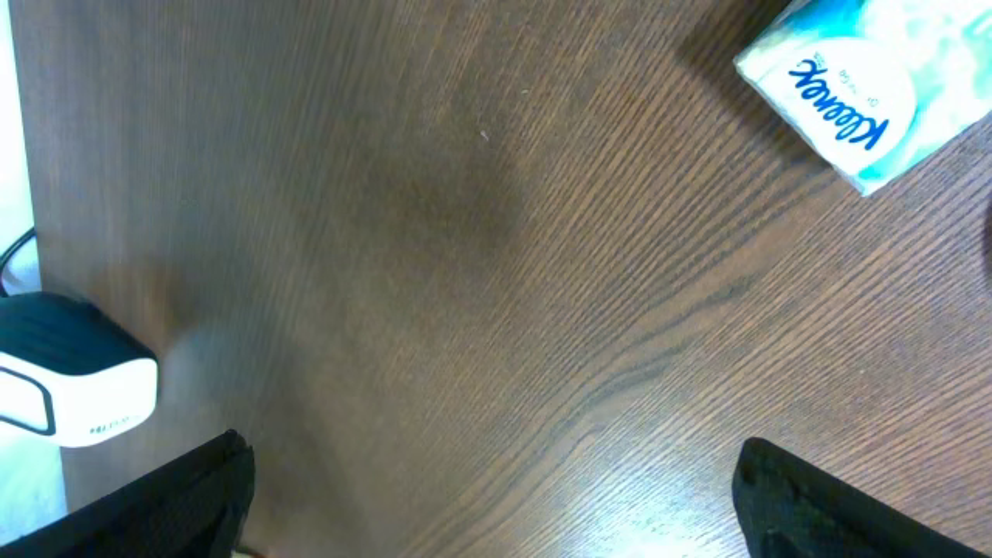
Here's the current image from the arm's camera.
How far away from the viewer does the blue-and-white Kleenex pack at (870,68) sit?
12.1 cm
How much should the hand move in the plane normal to the approach direction to point right at the blue-and-white Kleenex pack at (870,68)?
9.2 cm to the right; 6.7 cm up
